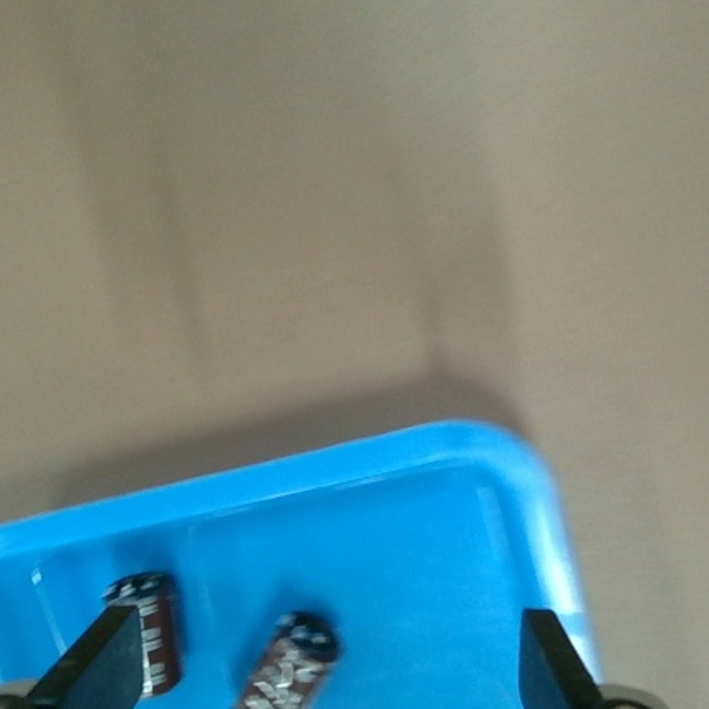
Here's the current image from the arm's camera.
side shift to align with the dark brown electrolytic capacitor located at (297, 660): 21 mm to the left
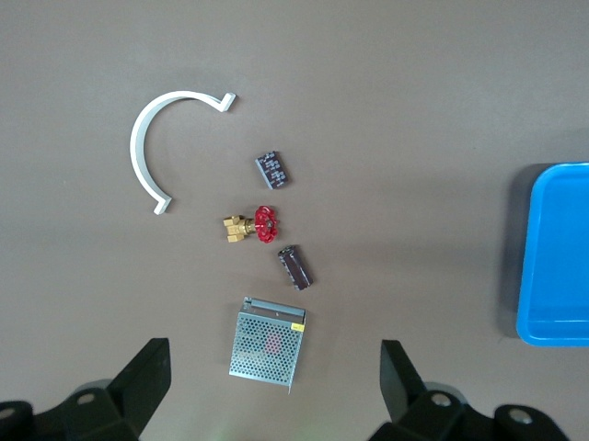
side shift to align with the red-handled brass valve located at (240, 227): 70 mm to the left
